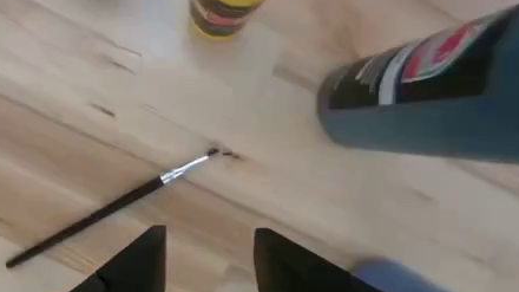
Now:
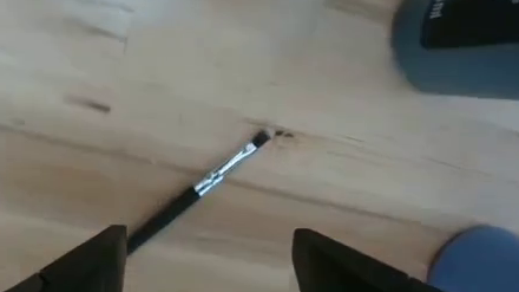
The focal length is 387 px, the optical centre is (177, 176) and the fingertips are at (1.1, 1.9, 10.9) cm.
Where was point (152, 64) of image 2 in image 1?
[149, 91]
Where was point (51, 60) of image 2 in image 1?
[84, 78]
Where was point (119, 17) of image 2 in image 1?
[132, 58]
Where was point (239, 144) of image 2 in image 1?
[197, 153]
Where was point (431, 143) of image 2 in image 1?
[342, 183]
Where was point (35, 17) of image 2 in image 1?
[80, 49]
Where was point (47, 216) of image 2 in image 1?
[55, 180]
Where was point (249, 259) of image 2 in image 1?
[193, 243]
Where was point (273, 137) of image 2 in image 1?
[222, 154]
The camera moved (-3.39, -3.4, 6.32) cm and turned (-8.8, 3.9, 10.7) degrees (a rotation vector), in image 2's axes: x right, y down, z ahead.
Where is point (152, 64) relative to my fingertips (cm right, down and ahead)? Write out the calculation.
In image 1: (149, 91)
Lens distortion: small
Without the rotation = (149, 91) rotated by (8.8, -3.9, -10.7) degrees = (99, 35)
Shift in x = 99 - 152 = -53 px
Pixels from centre = 99 - 177 = -78 px
Depth = (focal length * move right - pixels from centre * move ahead) / shift = (387 * (-3.39) - (-78) * 6.32) / (-53) = (-1311.93 - (-492.96)) / (-53) = -818.97 / (-53) = 15.5 cm
Right of the camera = (x - centre x) * depth / focal length = (152 - 177) * 15.5 / 387 = -1.0 cm
Down from the camera = (y - centre y) * depth / focal length = (64 - 176) * 15.5 / 387 = -4.5 cm
From the fingertips = (right, down, depth) - fingertips = (-1.0, -4.5, 15.5) - (1.1, 1.9, 10.9) = (-2.1, -6.4, 4.6) cm
Would closing now pinch that exact spot? no
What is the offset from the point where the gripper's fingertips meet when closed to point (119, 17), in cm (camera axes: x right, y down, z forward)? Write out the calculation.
In image 1: (132, 58)
Lens distortion: small
Without the rotation = (132, 58) rotated by (8.8, -3.9, -10.7) degrees = (73, 2)
Shift in x = 73 - 119 = -46 px
Pixels from centre = 73 - 177 = -104 px
Depth = (focal length * move right - pixels from centre * move ahead) / shift = (387 * (-3.39) - (-104) * 6.32) / (-46) = (-1311.93 - (-657.28)) / (-46) = -654.65 / (-46) = 14.2 cm
Right of the camera = (x - centre x) * depth / focal length = (119 - 177) * 14.2 / 387 = -2.1 cm
Down from the camera = (y - centre y) * depth / focal length = (17 - 176) * 14.2 / 387 = -5.8 cm
From the fingertips = (right, down, depth) - fingertips = (-2.1, -5.8, 14.2) - (1.1, 1.9, 10.9) = (-3.2, -7.7, 3.3) cm
Would closing now pinch that exact spot? no
